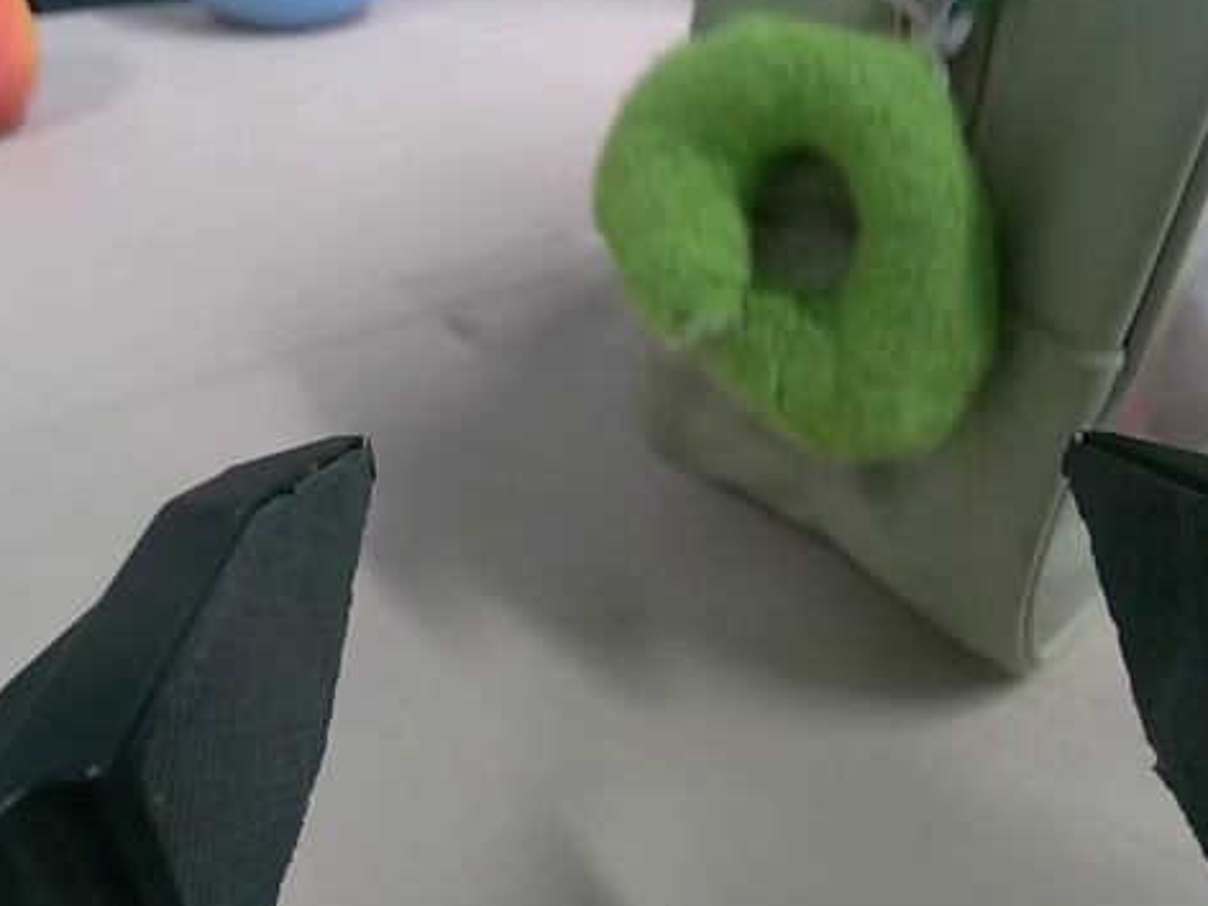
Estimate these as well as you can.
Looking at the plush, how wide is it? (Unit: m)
0.050

